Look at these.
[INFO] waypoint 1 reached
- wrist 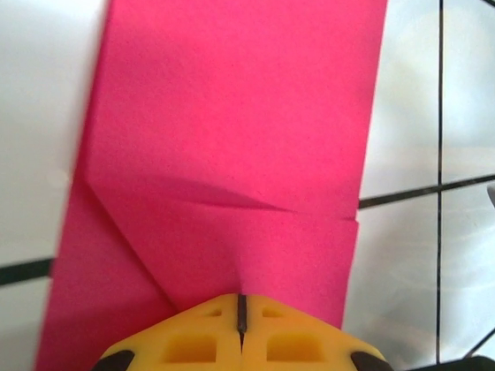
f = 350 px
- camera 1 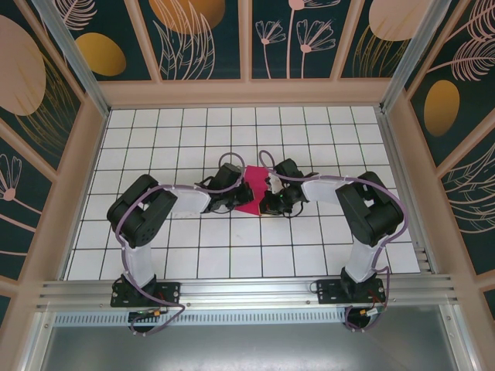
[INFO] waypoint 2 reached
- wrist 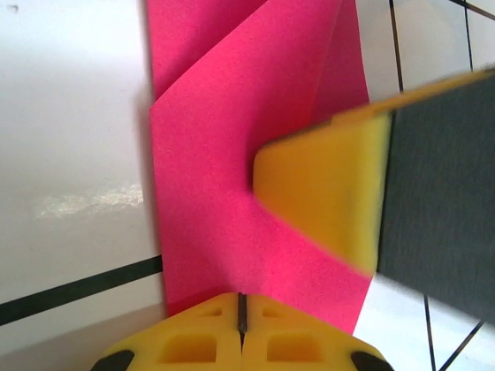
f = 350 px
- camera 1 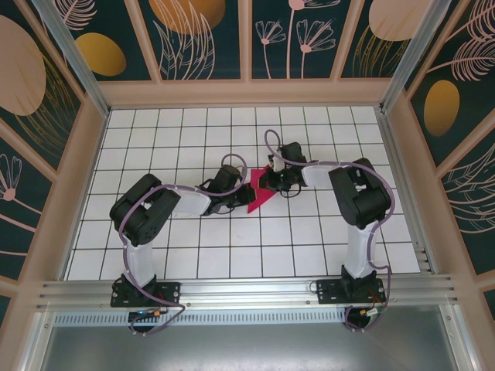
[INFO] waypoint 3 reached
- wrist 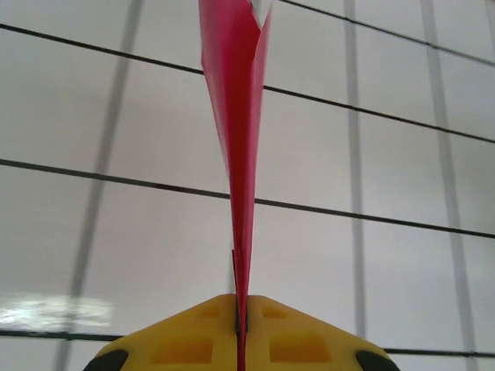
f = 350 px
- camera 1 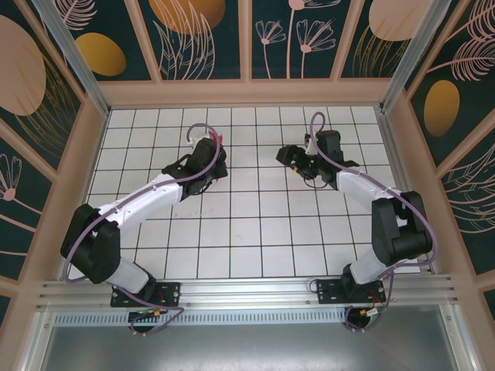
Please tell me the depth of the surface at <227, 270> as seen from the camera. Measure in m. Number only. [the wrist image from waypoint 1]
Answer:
0.094
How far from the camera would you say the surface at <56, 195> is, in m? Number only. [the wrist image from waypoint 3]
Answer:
0.221
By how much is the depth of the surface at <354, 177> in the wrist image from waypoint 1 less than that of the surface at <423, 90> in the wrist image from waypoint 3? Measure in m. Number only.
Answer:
0.223
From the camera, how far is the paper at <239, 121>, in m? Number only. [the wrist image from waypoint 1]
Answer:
0.094
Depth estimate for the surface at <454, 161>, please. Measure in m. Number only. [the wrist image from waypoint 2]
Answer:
0.068
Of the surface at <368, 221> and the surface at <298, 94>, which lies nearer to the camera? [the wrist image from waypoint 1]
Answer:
surface at <298, 94>
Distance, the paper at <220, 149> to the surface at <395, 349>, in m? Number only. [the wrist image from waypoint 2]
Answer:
0.124
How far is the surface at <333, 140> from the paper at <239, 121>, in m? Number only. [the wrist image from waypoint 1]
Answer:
0.040
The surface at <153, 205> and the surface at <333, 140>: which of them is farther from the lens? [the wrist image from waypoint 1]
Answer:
surface at <333, 140>
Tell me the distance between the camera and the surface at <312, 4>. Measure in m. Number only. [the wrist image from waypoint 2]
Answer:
0.116
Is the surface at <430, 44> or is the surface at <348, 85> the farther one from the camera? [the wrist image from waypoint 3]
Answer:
surface at <430, 44>
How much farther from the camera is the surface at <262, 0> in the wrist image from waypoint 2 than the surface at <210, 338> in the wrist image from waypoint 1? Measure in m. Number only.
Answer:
0.037
